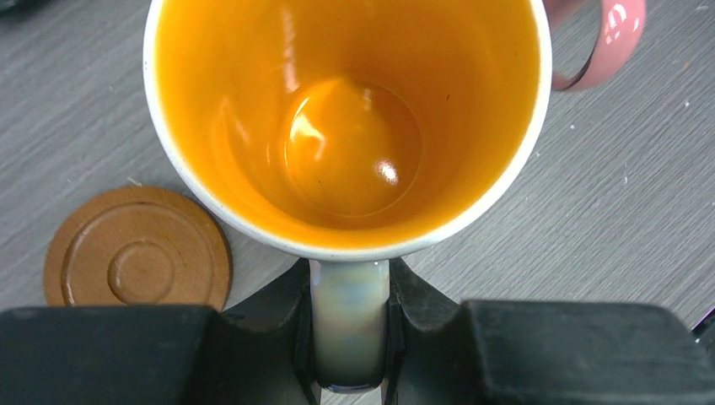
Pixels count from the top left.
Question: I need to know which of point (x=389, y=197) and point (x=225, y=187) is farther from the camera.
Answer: point (x=389, y=197)

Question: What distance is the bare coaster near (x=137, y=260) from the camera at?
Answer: ~227 mm

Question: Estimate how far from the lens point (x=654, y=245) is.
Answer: ~266 mm

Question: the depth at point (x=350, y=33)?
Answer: ~124 mm

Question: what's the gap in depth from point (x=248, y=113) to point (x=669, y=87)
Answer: ~157 mm

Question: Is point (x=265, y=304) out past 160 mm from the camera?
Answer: no

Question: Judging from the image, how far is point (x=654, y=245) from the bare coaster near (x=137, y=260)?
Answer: ~360 mm

